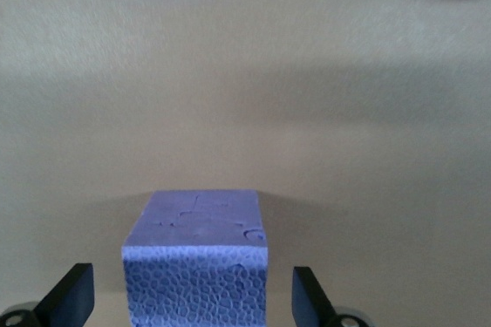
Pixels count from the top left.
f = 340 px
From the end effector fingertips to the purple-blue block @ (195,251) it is 0.036 m.
